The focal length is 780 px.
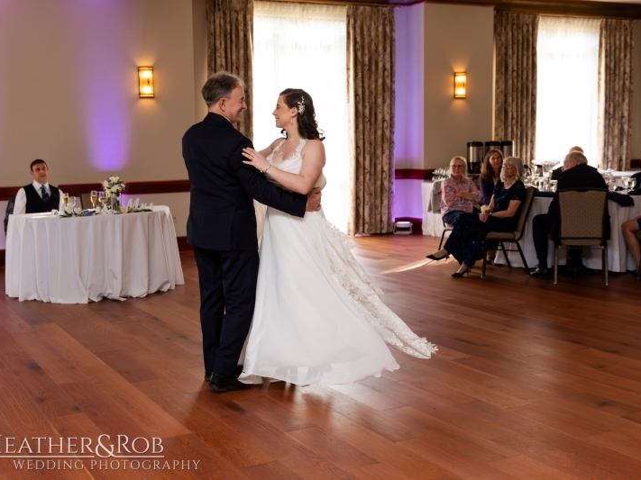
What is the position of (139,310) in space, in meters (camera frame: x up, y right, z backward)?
(-0.58, -1.48, -6.38)

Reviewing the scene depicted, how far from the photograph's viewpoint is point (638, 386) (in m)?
4.09

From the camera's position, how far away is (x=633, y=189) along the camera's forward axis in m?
8.29

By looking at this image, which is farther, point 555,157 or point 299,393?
point 555,157

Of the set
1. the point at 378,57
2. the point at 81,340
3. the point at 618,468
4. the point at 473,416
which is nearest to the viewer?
the point at 618,468

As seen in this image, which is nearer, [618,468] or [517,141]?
[618,468]

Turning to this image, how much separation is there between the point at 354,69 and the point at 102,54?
3.46 m

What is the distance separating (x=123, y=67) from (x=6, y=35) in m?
1.31

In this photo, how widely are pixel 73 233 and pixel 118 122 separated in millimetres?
2837

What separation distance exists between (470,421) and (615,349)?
5.57 ft

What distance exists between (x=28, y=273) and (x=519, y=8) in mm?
8326

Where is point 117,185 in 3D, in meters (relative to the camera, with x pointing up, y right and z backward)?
(0.50, -1.87, -7.17)

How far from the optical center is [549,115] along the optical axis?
12375 millimetres

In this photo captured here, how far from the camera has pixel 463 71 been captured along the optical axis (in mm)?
11147

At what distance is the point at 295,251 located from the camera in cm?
410

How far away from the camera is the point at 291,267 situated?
408 cm

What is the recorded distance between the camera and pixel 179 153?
9.58 m

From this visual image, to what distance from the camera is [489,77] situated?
11.3 m

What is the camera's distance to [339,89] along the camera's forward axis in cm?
1076

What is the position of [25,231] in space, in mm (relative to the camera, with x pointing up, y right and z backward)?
(71, -2575, -6816)

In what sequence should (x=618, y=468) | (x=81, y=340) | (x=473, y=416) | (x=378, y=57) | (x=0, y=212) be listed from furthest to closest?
(x=378, y=57), (x=0, y=212), (x=81, y=340), (x=473, y=416), (x=618, y=468)

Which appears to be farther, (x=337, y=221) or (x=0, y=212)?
(x=337, y=221)

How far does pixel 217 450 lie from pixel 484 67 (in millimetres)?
9124
